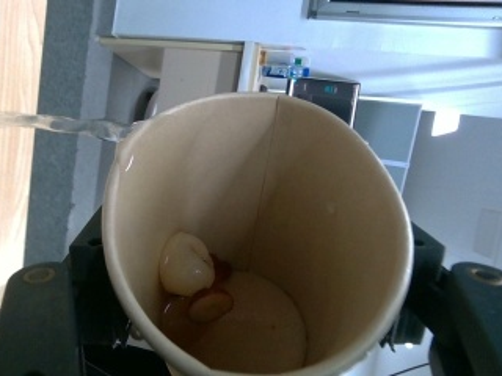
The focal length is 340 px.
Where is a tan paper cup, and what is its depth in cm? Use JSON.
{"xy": [245, 169], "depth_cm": 12.2}
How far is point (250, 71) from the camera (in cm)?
139.9
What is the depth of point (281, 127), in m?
0.106
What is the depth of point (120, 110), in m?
1.805
